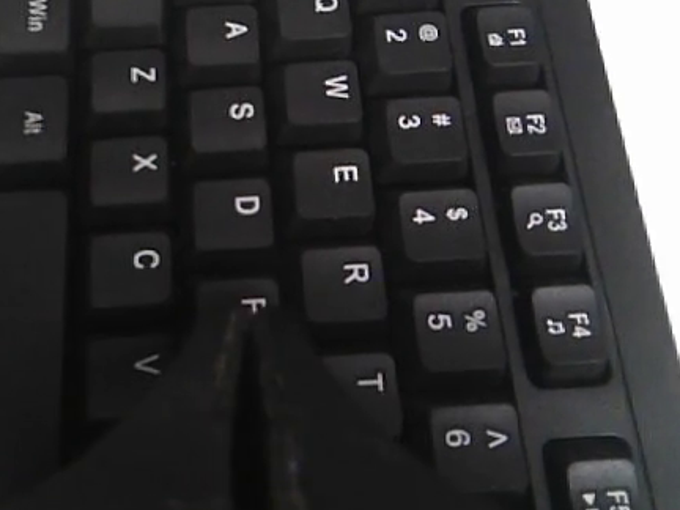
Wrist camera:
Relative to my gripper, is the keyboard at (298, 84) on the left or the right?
Right, no doubt.
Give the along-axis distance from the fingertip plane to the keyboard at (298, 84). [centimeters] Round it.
5 cm or so.
